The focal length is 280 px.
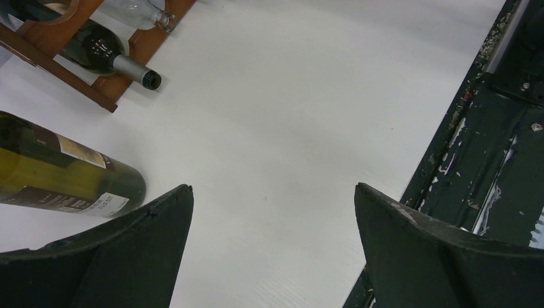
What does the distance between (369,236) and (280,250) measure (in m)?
0.230

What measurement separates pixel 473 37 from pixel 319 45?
21.8 centimetres

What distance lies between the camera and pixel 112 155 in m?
0.412

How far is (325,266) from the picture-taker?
1.068ft

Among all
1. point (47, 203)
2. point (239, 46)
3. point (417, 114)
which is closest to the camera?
point (47, 203)

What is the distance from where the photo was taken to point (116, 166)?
333 millimetres

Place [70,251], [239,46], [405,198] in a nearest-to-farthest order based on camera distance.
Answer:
[70,251]
[405,198]
[239,46]

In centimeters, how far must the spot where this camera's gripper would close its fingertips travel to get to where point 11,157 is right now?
21.9

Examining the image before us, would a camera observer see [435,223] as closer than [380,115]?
Yes

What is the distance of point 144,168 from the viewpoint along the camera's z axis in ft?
1.307

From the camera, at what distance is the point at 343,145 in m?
0.368

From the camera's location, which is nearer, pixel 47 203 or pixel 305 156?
pixel 47 203

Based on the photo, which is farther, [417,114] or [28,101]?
[28,101]

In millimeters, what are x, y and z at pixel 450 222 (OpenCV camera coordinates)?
(203, 79, 320)

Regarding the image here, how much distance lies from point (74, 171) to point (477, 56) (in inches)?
20.26

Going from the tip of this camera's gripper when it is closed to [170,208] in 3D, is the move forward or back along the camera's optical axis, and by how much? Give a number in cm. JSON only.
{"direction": "back", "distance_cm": 3.4}

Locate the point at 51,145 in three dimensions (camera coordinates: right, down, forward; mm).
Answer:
(-202, -8, 247)

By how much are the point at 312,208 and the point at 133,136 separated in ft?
0.939

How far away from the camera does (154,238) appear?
0.102 metres

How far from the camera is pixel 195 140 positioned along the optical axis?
40.1cm

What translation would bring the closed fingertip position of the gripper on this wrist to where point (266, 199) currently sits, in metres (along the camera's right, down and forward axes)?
(-0.011, 0.040, 0.210)

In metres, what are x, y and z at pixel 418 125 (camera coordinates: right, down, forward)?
(0.187, -0.039, 0.363)

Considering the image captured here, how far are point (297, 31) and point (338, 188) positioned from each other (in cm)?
25.6

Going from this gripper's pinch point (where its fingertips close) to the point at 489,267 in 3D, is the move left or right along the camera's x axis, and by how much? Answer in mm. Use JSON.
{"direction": "right", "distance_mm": 45}

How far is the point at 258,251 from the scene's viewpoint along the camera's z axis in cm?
34.1

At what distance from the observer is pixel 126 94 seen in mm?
445

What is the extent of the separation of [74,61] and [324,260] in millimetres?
457
